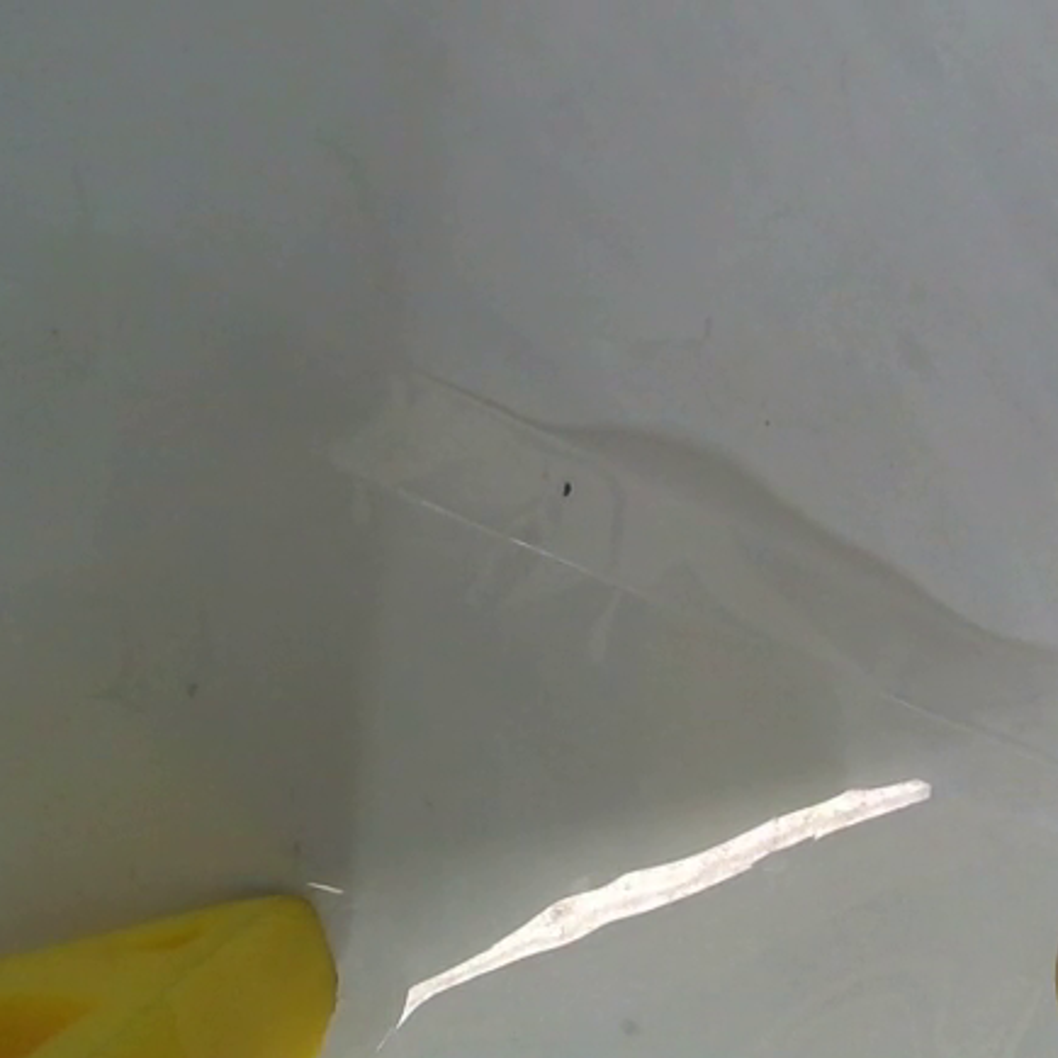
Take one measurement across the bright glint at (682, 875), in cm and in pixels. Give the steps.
Actual size ≈ 6.0 cm
Edges: (407, 994), (905, 780)
Size in the image = √((905 - 407)² + (994 - 780)²) = 542 px
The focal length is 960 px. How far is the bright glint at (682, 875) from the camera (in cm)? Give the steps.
Depth = focal length × actual size / size in the image = 960 × 6.0 / 542 = 10.6 cm
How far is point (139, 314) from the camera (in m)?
0.072
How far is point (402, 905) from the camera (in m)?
0.092
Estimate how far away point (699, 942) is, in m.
0.107
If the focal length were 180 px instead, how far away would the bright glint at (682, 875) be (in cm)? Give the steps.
Depth = focal length × actual size / size in the image = 180 × 6.0 / 542 = 2.0 cm
